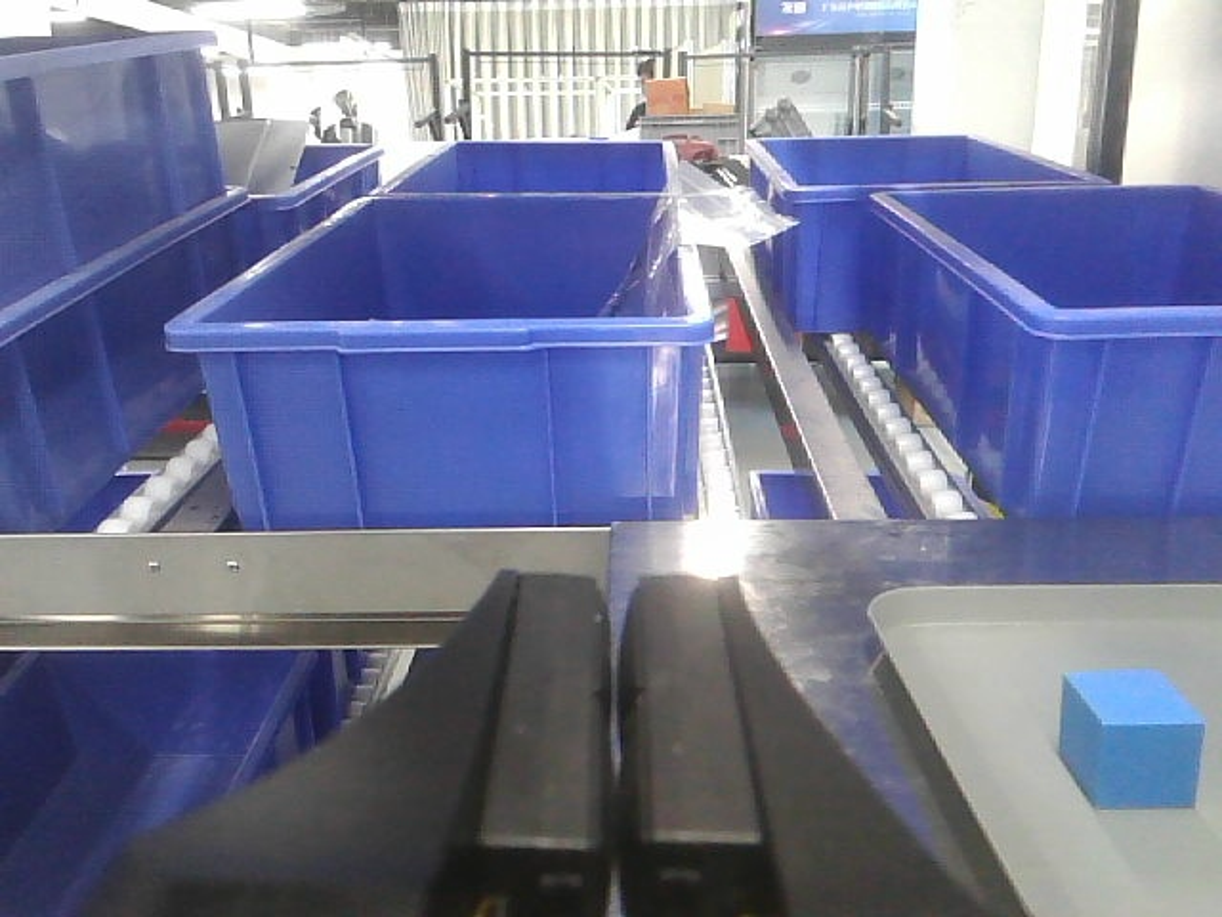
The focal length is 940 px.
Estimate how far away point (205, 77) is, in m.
0.947
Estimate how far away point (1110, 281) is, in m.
1.000
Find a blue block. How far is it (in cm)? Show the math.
Pixel: (1131, 738)
Endpoints: (1131, 669), (1131, 809)
Size in the image = 809 - 669 = 140 px
Actual size ≈ 4.9 cm
Distance = focal length · actual size / size in the image = 940 · 4.9 / 140 = 32.9 cm
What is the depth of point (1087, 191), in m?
0.969
